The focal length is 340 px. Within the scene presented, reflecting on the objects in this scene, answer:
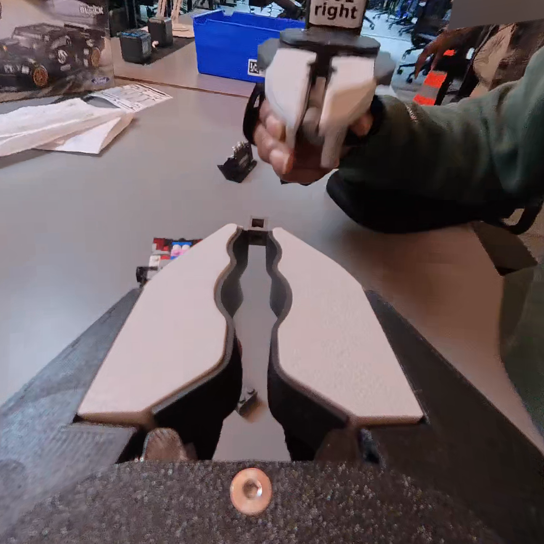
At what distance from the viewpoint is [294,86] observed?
17.6 cm

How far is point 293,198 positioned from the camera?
0.40 meters

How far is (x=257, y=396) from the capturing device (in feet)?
0.73

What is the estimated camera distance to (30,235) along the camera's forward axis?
0.30m

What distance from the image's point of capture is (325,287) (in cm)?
9.7

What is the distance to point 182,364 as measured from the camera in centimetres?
7.2

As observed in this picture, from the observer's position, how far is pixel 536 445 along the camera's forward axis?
0.23 meters

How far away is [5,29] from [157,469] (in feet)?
2.10

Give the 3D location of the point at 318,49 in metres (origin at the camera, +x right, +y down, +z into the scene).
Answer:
(0.030, -0.154, 0.227)

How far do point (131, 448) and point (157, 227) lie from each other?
294 millimetres

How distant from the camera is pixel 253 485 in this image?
53 millimetres

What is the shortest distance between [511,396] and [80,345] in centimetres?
28.3

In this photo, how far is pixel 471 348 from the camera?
0.28m

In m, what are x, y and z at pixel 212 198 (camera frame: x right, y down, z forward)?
(-0.070, -0.085, 0.377)

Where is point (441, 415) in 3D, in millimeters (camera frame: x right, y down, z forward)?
(31, 27, 67)

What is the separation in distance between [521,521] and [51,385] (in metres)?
0.08
